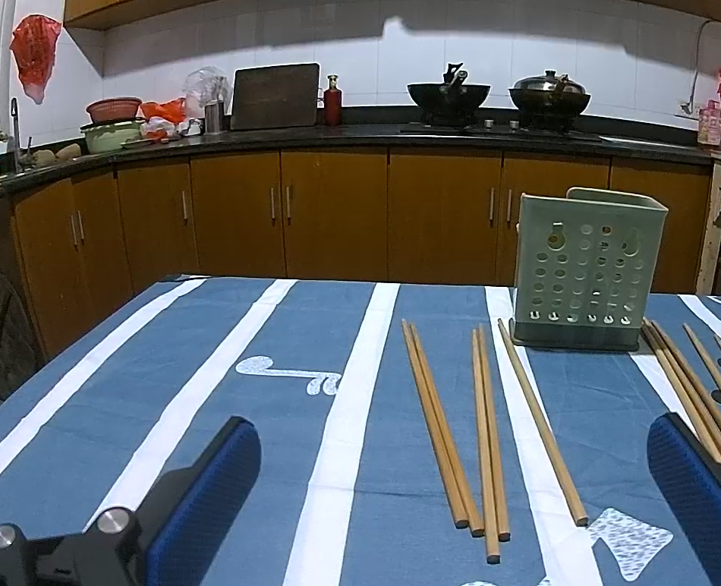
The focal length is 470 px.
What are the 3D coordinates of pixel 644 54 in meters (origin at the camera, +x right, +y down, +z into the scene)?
(1.252, -1.127, 1.647)

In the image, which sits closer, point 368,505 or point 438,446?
point 368,505

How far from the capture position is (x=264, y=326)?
19.00 inches

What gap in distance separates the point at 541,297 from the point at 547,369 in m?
0.066

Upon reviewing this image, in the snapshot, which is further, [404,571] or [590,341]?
[590,341]

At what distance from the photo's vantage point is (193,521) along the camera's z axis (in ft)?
0.274

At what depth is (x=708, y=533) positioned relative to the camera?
6.6cm

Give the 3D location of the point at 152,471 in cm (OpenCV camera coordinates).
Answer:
(-14.6, 11.7, 27.7)

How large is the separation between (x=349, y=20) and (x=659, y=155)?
1449 millimetres

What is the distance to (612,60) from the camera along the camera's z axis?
1.696m

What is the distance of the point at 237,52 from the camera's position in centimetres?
201.0

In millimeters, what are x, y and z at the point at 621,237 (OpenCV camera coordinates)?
(224, -49, 356)

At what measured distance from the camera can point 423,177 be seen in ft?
4.980

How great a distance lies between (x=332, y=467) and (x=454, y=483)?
0.078 m

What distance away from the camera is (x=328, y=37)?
6.287 feet

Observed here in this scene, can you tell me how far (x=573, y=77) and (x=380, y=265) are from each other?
122.1cm

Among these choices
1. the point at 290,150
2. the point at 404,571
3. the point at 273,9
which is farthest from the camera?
the point at 273,9

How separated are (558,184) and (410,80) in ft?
2.890

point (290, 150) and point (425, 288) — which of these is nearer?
point (425, 288)

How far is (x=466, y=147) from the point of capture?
1456 millimetres

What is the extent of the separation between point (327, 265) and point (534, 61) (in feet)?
4.165

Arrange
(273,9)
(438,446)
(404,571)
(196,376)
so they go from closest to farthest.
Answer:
(404,571) < (438,446) < (196,376) < (273,9)

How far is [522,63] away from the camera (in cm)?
179.5
